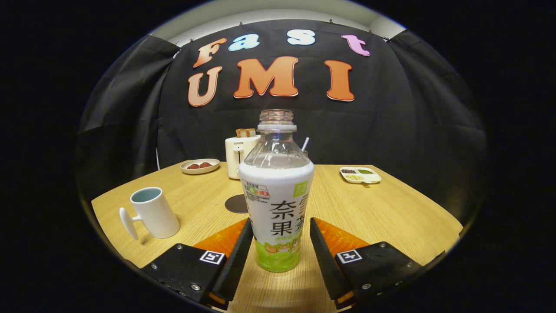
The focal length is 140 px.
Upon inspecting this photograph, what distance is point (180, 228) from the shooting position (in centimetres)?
20.9

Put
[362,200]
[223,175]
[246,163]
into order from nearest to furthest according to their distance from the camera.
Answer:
[246,163]
[362,200]
[223,175]

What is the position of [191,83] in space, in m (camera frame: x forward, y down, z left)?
(0.673, -0.611, 0.609)

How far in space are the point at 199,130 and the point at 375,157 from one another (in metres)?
1.04

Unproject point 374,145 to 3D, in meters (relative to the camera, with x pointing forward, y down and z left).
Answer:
(0.637, -0.101, -0.490)

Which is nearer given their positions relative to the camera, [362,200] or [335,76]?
[362,200]

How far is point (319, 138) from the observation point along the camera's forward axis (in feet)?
2.18

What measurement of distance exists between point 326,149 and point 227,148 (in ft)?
1.50

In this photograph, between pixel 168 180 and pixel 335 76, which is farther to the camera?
pixel 335 76

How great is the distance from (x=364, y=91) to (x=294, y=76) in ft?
1.25

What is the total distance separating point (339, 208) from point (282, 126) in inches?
11.10

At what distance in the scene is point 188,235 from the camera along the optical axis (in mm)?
195

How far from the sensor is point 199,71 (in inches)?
25.45

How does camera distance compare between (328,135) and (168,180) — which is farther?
(328,135)

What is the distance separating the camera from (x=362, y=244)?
0.264ft

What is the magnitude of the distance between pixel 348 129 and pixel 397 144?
34.4 centimetres

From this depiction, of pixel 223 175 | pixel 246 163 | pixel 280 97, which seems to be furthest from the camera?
pixel 280 97

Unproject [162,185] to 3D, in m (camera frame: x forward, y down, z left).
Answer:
(0.374, 0.097, 0.433)

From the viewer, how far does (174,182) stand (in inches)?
15.92

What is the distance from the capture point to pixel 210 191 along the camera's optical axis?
365 millimetres

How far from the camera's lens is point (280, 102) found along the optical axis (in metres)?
0.64

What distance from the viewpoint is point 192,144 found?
786mm

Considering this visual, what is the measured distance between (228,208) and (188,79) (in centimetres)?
102.7
